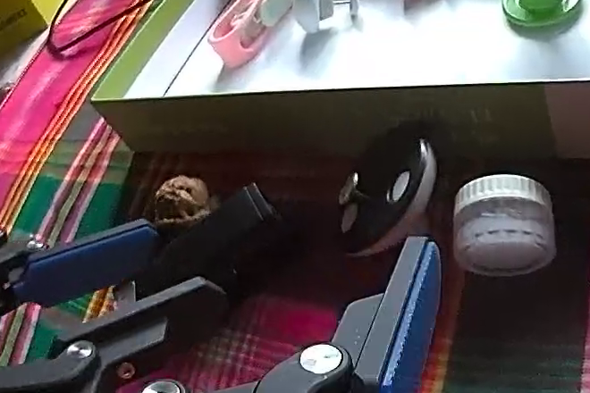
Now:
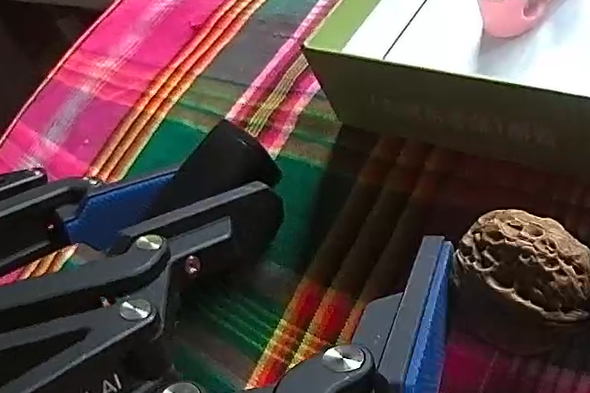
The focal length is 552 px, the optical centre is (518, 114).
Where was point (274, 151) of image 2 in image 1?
[97, 181]
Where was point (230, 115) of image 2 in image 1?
[74, 163]
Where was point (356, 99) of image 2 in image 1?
[129, 130]
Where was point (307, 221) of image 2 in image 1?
[112, 221]
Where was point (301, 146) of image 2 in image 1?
[111, 173]
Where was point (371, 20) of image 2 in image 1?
[145, 72]
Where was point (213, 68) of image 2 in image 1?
[67, 132]
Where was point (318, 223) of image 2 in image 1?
[118, 221]
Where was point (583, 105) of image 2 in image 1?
[224, 100]
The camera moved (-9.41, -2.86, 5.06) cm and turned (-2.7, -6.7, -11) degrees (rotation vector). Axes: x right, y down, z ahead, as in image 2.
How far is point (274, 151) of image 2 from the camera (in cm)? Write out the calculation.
In image 1: (97, 181)
Lens distortion: too large to triangulate
Depth ≈ 18.4 cm
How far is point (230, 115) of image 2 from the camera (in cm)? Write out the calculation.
In image 1: (74, 163)
Lens distortion: too large to triangulate
Depth ≈ 20.0 cm
